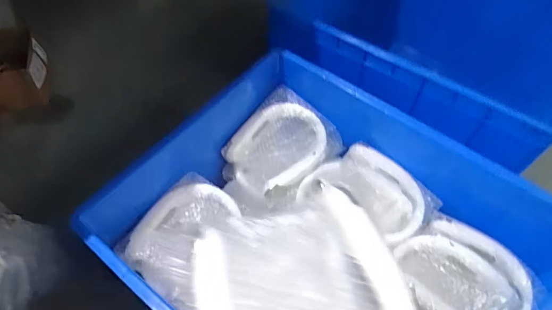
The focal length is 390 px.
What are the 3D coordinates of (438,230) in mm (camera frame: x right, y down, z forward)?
(316, 146, 757)

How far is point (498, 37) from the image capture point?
133.9 cm

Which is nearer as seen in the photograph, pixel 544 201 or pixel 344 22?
pixel 544 201

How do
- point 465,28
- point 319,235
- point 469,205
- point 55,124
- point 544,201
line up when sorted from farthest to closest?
1. point 465,28
2. point 55,124
3. point 469,205
4. point 544,201
5. point 319,235

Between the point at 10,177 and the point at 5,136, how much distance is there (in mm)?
122

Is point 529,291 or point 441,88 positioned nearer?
point 529,291

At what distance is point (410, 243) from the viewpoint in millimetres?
748

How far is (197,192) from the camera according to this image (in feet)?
2.481

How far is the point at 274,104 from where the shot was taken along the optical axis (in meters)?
0.890

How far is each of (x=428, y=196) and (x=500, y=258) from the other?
0.540 feet

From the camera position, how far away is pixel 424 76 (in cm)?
83.9

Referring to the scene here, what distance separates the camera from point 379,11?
150.1 cm

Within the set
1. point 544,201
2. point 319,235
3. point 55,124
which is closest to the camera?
point 319,235

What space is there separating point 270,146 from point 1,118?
0.839m

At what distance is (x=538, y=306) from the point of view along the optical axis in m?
0.671

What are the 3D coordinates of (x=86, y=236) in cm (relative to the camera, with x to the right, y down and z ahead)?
(-28.6, 12.3, 59.1)

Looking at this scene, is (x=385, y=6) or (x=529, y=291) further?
(x=385, y=6)

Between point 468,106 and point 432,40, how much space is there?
82.6 cm

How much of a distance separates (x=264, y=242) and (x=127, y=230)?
43.9 centimetres

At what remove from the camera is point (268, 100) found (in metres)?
0.896

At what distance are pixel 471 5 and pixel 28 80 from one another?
1446mm

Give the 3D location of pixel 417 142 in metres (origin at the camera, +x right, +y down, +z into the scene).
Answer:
(0.278, -0.025, 0.770)

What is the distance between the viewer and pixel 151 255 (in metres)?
0.706
